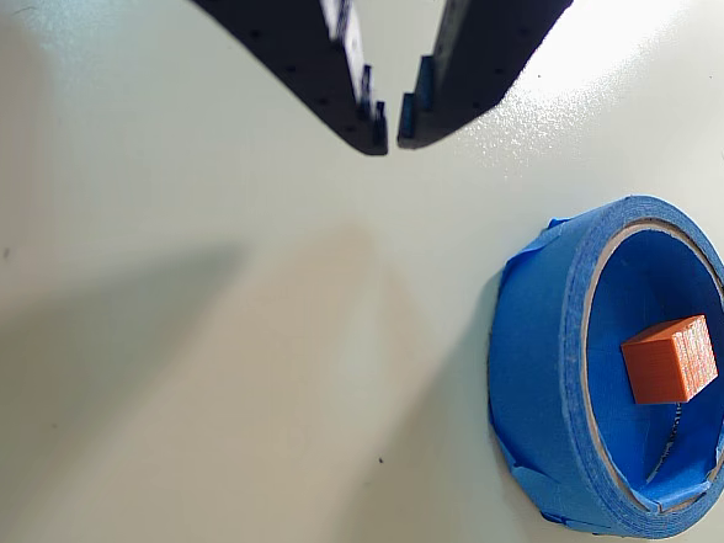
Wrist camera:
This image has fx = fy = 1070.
point (297, 461) depth = 0.145 meters.
Euclidean distance point (642, 286) to point (702, 320) = 0.012 meters.
point (711, 341) range from camera = 0.192 meters.
lens-to-point (642, 286) distance = 0.189 meters.
Distance (point (711, 341), point (697, 68)) = 0.056 meters.
camera range to point (521, 329) = 0.164 meters.
